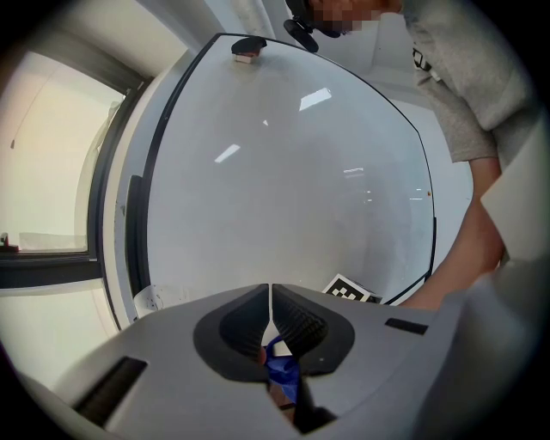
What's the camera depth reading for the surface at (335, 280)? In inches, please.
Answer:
~7.3 inches
